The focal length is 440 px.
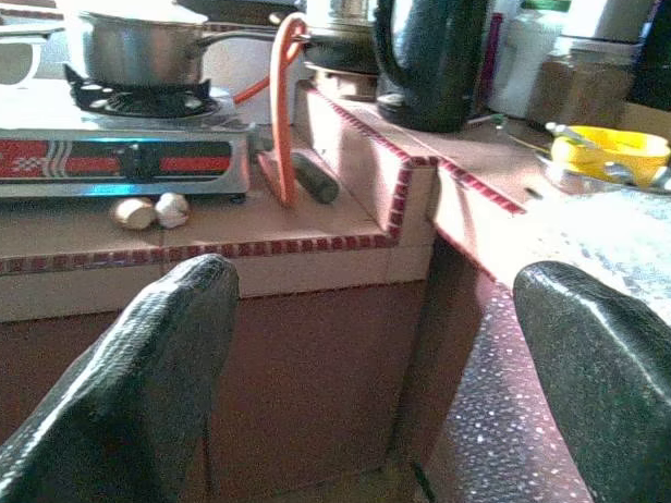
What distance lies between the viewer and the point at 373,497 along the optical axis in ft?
2.868

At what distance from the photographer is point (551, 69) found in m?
0.699

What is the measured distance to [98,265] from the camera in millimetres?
462

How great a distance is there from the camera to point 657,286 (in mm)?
294

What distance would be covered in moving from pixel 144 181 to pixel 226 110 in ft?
0.655

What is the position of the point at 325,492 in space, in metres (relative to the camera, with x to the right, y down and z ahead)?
(-0.021, 0.480, 0.875)

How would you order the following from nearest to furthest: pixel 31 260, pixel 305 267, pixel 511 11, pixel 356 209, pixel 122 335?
pixel 122 335 < pixel 31 260 < pixel 305 267 < pixel 356 209 < pixel 511 11

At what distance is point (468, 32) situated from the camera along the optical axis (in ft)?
1.965

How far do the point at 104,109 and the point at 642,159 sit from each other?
0.649m

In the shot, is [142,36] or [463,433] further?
[142,36]

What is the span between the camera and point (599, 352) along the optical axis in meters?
0.071

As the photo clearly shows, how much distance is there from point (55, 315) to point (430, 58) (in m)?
0.568

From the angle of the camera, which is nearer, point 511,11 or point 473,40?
point 473,40

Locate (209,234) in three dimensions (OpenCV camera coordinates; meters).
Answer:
(-0.150, -0.021, 0.520)

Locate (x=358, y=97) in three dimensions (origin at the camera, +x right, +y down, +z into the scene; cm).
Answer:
(4.3, -28.2, 79.5)

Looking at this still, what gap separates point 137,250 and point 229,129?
0.211 m

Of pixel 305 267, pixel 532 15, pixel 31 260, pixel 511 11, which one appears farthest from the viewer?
pixel 511 11

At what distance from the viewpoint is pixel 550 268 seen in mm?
94

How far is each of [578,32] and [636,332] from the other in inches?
30.55

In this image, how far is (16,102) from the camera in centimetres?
58.8

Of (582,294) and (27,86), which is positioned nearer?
(582,294)

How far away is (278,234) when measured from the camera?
21.18 inches

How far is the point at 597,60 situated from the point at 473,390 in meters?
0.534
